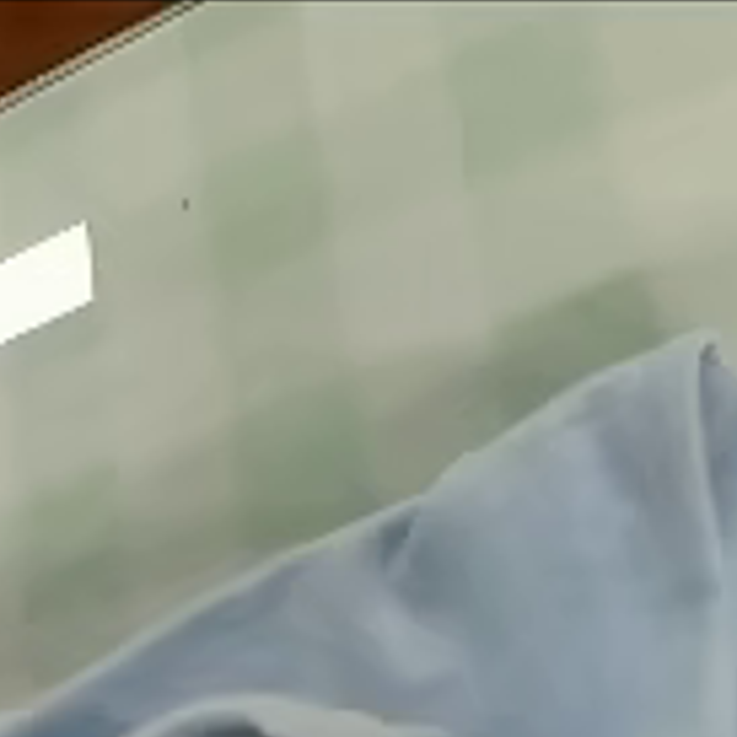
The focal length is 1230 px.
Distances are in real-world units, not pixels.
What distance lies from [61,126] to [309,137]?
0.100 meters

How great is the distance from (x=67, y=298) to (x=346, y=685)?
170 mm

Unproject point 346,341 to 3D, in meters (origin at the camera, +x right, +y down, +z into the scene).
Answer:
(-0.006, -0.007, 0.342)

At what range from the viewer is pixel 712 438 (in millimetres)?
284

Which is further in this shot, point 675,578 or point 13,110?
point 13,110

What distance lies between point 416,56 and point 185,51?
8.4 cm

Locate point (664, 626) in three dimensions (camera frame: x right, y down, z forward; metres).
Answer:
(0.065, 0.056, 0.269)

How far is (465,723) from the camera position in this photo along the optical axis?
277 millimetres

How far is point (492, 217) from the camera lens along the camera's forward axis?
336 mm

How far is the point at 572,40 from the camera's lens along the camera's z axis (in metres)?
0.344

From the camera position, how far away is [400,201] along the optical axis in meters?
0.351

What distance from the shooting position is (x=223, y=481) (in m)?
0.342

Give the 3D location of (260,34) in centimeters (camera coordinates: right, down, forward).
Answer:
(-3.4, -10.2, 39.6)

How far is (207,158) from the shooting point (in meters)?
0.390

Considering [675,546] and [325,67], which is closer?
[675,546]

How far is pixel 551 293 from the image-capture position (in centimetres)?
32.0

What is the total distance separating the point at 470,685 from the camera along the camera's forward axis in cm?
28.0

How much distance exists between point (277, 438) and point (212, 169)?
0.096 meters

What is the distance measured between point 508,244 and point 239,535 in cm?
10.5

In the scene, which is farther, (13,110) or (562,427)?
(13,110)

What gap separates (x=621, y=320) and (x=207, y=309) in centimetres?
12.5
